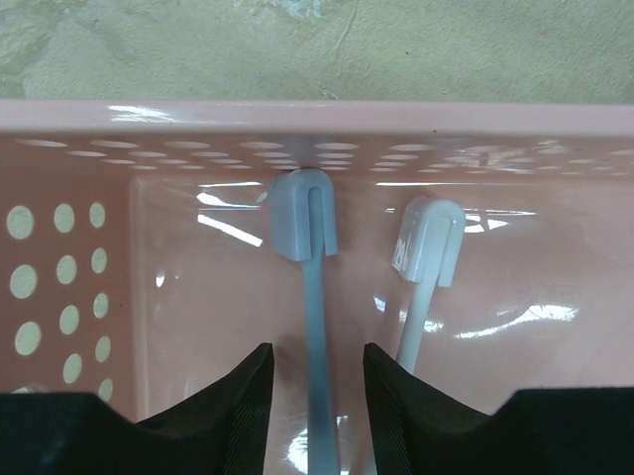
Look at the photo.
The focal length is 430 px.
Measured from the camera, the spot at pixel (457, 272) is 0.155 metres away.
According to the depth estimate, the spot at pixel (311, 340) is 0.143 metres from the camera.
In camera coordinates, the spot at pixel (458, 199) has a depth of 0.152 metres.
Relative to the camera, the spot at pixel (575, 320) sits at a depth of 0.155 metres.
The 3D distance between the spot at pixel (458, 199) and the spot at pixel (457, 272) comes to 0.026 metres.
